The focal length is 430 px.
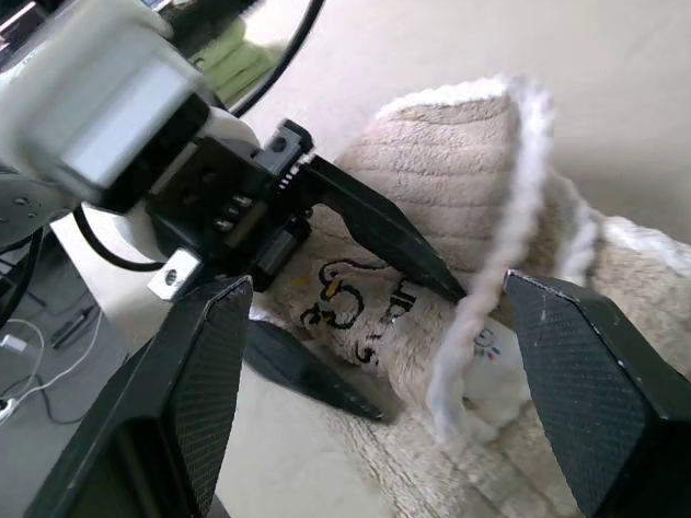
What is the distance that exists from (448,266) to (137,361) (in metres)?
0.114

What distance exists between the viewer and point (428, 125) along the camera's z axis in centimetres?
18.8

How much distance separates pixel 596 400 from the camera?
0.227ft

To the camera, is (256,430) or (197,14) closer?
(197,14)

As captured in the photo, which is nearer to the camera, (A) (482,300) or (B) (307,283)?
(A) (482,300)

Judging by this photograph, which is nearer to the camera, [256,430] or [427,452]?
[427,452]

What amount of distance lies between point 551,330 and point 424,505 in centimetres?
6.9

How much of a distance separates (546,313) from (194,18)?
0.111 meters

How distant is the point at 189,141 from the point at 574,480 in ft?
0.415

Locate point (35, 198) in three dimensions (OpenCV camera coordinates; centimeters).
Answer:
(-14.4, -2.8, 19.7)

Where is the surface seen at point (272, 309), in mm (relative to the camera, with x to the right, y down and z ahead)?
(-32, 22, 189)

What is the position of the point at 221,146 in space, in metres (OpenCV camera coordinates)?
(-0.041, -0.037, 0.142)

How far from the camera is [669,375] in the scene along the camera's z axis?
6.2 cm

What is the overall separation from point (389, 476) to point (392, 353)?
0.127 ft

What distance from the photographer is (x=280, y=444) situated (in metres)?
0.176

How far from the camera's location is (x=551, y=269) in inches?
5.60

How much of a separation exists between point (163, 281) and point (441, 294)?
0.092 metres

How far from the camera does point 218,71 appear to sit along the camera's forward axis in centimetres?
44.8

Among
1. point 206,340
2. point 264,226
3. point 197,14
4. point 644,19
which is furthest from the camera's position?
point 644,19

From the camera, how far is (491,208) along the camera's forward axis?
6.23 inches

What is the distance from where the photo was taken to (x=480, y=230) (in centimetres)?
15.7

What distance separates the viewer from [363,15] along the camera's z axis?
417mm

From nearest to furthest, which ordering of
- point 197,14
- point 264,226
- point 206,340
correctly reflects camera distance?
point 206,340 < point 197,14 < point 264,226
